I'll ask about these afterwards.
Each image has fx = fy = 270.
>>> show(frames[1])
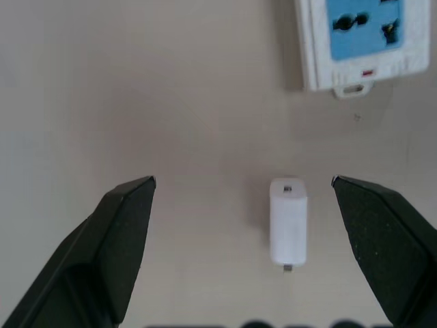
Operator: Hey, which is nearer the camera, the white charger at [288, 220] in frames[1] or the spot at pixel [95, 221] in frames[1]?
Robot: The spot at pixel [95, 221] in frames[1].
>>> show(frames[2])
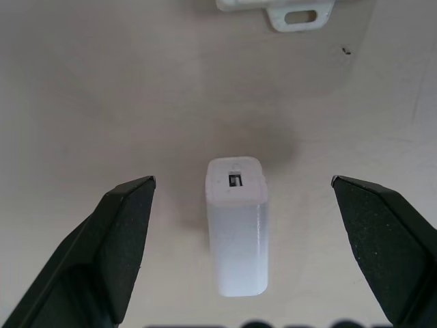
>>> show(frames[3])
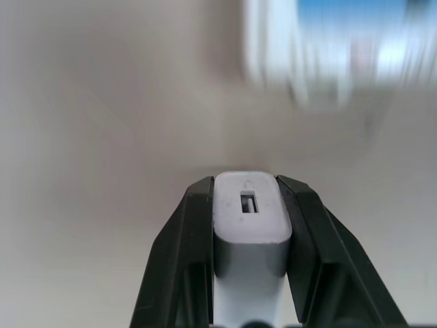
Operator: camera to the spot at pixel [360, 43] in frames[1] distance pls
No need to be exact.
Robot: 13 cm.
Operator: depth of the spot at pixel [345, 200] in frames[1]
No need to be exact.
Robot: 10 cm.
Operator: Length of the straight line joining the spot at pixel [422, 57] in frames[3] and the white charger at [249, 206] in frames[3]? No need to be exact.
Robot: 7 cm.
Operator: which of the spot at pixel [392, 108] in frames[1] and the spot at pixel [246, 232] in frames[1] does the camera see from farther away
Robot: The spot at pixel [246, 232] in frames[1].
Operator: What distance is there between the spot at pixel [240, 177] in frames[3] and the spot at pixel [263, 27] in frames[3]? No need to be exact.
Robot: 5 cm.
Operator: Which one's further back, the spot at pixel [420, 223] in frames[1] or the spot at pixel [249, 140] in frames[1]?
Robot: The spot at pixel [249, 140] in frames[1].
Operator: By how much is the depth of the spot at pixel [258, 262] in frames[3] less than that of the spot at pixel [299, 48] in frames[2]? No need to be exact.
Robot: 3 cm.
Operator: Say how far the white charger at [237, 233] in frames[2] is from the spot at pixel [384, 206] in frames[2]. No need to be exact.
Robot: 5 cm.
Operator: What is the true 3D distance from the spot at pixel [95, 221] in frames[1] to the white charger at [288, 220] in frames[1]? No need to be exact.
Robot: 13 cm.
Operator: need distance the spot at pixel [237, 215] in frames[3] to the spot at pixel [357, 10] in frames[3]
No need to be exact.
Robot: 7 cm.
